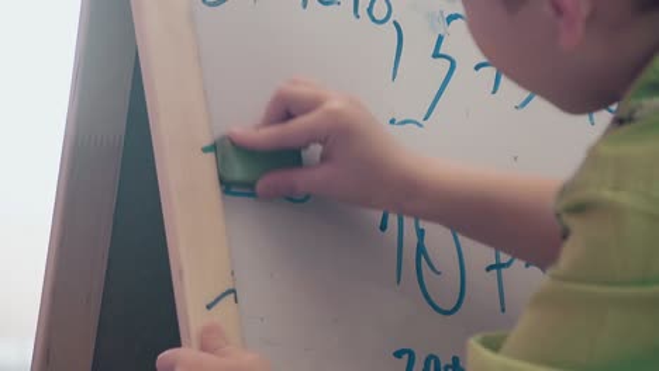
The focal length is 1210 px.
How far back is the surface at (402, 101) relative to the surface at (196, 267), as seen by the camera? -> 14.2 centimetres farther.
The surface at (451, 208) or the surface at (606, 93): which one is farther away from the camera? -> Farther: the surface at (451, 208)
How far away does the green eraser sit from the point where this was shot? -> Roughly 93.3 centimetres from the viewpoint.
